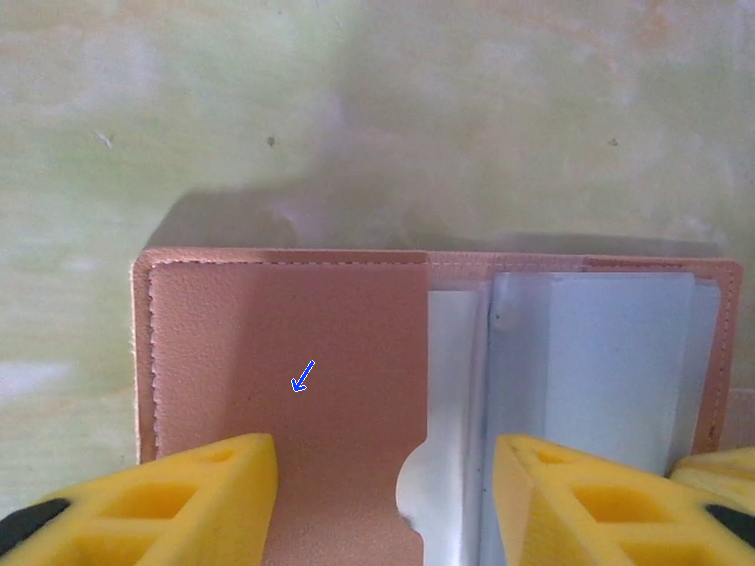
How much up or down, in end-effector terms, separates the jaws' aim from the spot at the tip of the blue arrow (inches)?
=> 0.3 inches up
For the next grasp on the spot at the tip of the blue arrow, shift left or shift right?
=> left
